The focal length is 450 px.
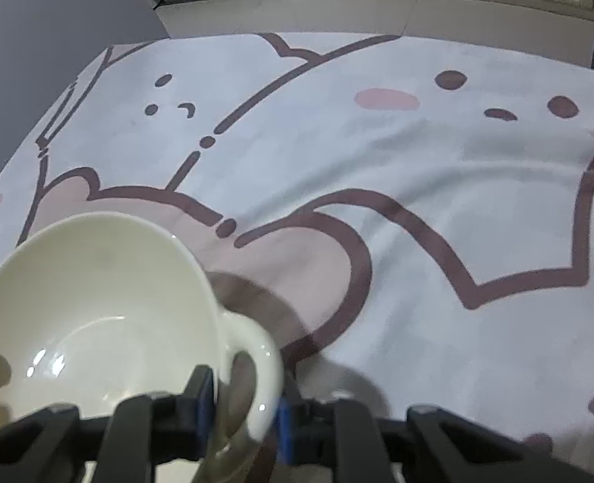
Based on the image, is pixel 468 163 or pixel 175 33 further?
pixel 175 33

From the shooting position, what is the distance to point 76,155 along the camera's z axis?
0.413 m

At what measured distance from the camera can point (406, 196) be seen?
277 mm

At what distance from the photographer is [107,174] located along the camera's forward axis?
1.236ft

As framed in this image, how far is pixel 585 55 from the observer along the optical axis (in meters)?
1.308

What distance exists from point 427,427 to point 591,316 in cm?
18.0

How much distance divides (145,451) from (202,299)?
10.3 centimetres

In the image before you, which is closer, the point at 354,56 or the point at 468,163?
the point at 468,163

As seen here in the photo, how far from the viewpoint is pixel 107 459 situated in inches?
2.64

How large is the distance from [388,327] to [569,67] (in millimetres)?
265

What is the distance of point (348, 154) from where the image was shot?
0.308m

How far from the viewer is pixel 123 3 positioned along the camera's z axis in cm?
87.8

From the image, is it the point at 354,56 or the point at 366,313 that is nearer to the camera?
the point at 366,313

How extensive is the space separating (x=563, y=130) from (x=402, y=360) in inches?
7.79

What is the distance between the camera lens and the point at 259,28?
1.918 meters

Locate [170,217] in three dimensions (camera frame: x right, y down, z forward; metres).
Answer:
(-0.093, -0.019, 0.324)

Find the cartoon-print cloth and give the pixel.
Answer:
[454,204]

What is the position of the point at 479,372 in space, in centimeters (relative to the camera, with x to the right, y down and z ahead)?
(9.5, 6.4, 20.9)
